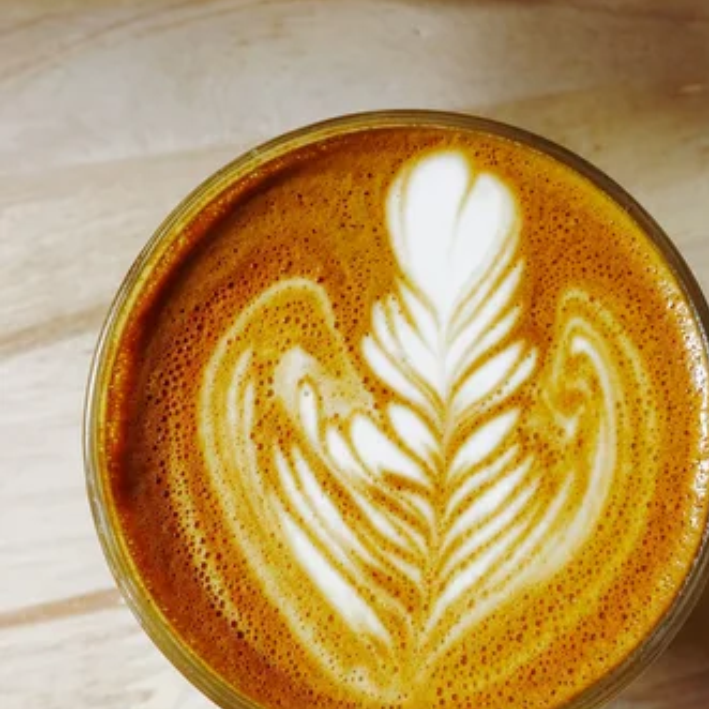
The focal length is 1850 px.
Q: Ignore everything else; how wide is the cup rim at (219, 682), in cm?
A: 8.4 centimetres
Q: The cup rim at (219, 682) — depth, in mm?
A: 232 millimetres
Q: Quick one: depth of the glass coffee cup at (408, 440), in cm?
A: 24.6 centimetres
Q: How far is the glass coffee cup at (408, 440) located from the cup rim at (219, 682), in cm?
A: 4.0 centimetres
